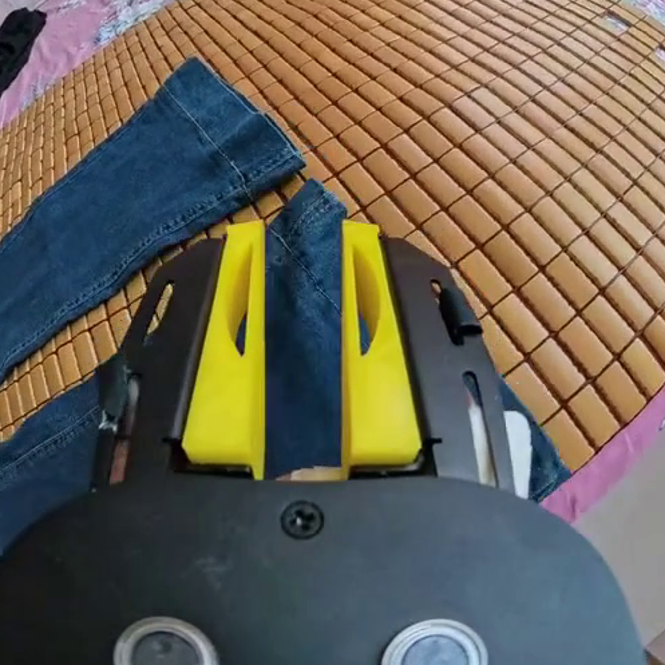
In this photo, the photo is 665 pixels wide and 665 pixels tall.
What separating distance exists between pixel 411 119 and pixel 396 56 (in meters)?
0.100

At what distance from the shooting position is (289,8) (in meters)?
0.378

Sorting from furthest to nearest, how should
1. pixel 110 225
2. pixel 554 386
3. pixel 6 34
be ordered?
pixel 6 34
pixel 110 225
pixel 554 386

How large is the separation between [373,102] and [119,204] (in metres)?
0.287

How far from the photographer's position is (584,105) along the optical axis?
0.264 m

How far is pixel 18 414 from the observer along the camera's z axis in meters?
0.316

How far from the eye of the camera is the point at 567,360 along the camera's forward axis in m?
0.231

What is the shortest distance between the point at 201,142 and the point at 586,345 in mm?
388

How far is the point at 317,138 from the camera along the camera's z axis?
1.025 ft

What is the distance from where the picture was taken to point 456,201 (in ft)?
0.896

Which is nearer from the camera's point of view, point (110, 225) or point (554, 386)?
point (554, 386)

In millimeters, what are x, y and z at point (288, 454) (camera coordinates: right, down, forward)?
(-28, 83, 252)

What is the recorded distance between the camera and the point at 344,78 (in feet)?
1.069

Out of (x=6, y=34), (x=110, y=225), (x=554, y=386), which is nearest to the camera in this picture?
(x=554, y=386)

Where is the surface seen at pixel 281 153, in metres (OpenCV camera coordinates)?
(-0.044, -0.154, 0.297)

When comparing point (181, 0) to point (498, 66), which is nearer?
point (498, 66)

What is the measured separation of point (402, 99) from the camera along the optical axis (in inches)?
11.98

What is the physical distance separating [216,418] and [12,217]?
563 mm

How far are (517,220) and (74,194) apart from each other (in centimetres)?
47.5

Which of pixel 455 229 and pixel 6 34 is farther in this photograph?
pixel 6 34

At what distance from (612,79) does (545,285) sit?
0.826ft

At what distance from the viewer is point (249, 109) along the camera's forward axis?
33.1 cm

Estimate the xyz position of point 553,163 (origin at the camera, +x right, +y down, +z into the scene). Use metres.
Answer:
(0.187, -0.127, 0.260)
